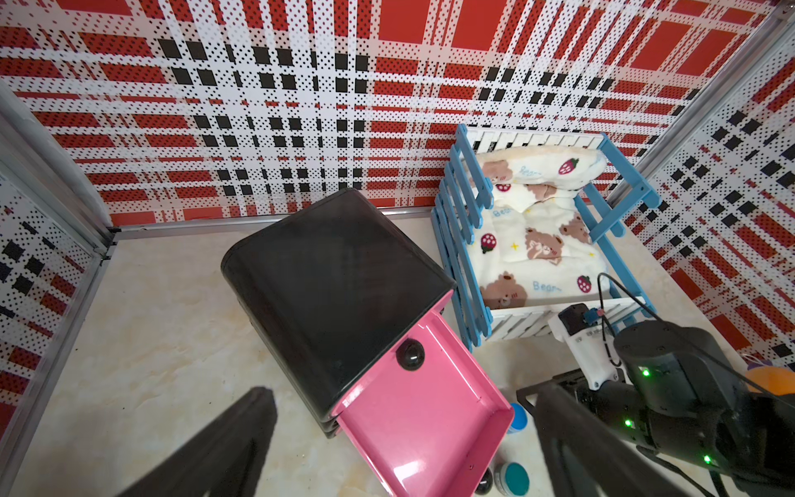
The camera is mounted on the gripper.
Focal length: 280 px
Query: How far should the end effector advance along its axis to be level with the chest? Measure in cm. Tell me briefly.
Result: Looks like 19.0 cm.
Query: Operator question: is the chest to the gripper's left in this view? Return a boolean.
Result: true
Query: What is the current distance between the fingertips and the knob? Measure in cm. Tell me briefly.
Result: Something like 20.1 cm.
